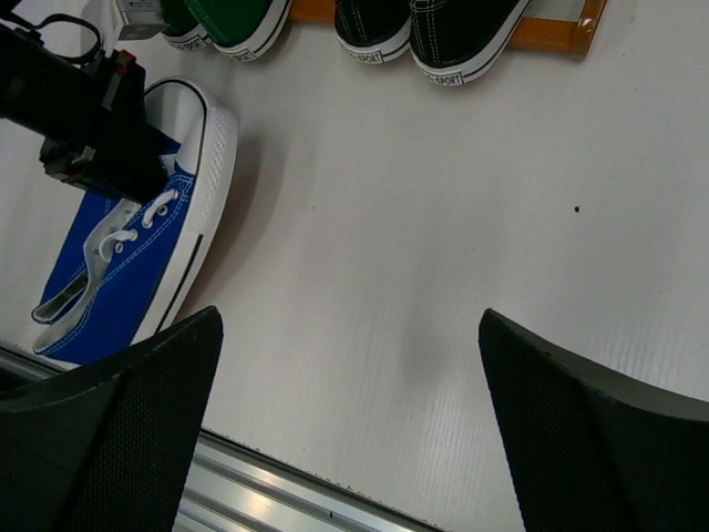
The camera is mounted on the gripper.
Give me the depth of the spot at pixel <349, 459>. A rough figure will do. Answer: 33 cm
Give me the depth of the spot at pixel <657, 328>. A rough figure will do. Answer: 28 cm
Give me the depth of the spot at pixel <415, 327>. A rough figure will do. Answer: 33 cm
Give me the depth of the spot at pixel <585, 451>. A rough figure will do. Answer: 8 cm
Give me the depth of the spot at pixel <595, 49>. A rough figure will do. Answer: 32 cm
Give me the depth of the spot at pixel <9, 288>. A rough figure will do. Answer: 50 cm
